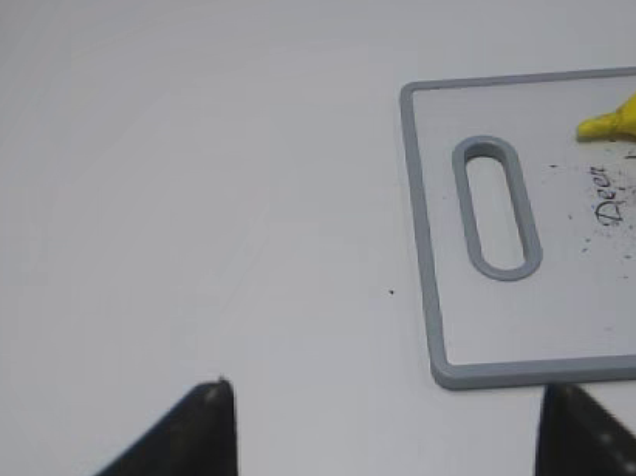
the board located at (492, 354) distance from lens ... 37.3 cm.
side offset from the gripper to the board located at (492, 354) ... 5.5 cm to the right.
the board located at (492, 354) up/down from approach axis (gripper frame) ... 11.1 cm down.
